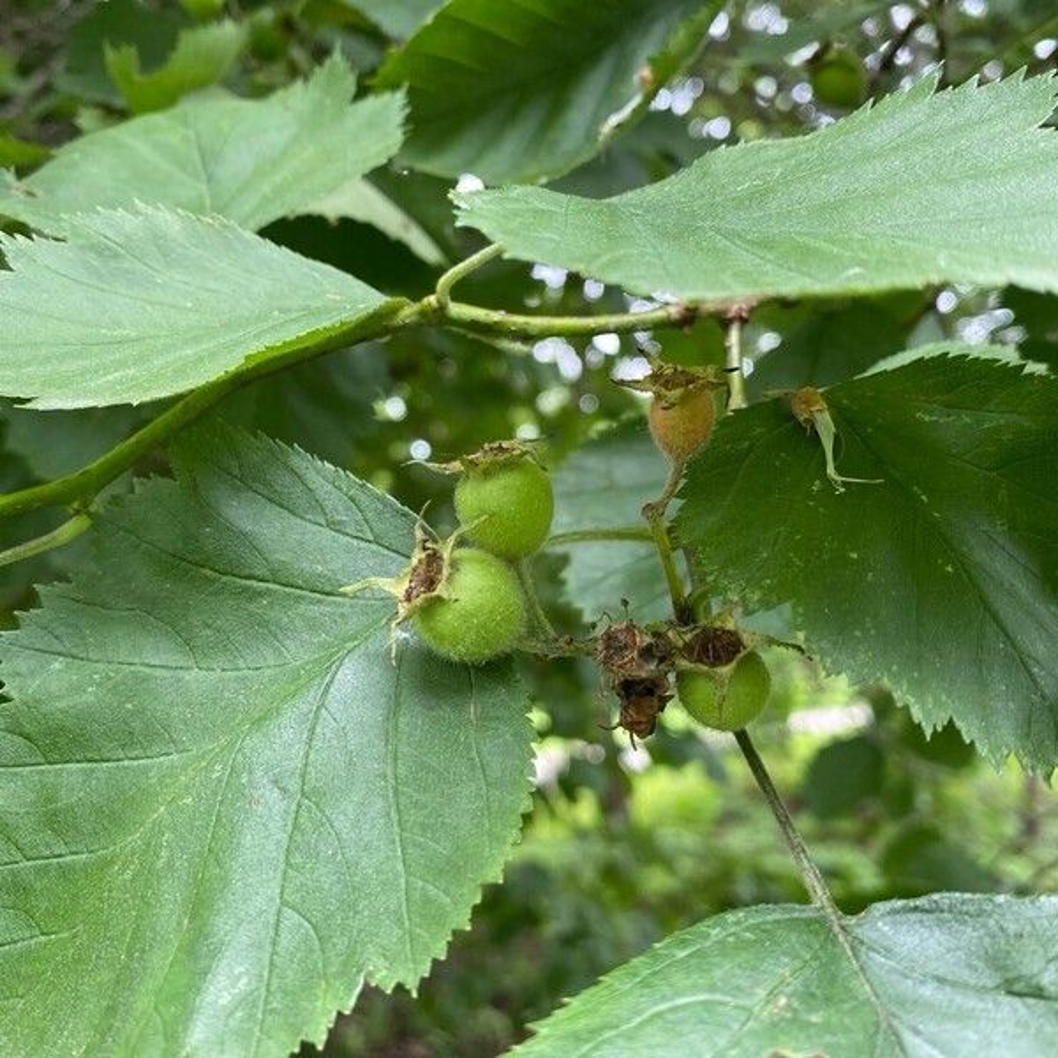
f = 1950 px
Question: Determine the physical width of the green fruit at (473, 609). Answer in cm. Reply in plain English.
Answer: I'd estimate 1.2 cm.

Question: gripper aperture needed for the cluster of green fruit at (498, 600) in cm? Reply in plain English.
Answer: I'd say 4.2 cm.

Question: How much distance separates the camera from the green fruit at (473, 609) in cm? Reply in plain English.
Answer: 20.8 cm, roughly.

